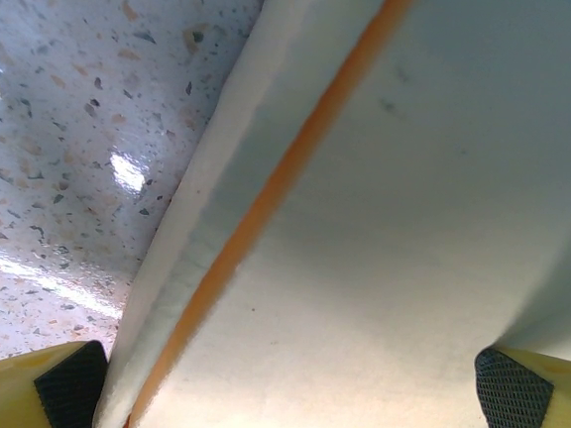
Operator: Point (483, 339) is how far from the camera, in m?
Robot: around 0.089m
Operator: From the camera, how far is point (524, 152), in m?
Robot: around 0.067m
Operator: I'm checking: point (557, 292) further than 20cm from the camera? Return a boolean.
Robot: false
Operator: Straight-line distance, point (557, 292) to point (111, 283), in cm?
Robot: around 11.2cm
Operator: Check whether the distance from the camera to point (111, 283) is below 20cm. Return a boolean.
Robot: true
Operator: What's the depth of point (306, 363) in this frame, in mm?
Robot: around 83mm
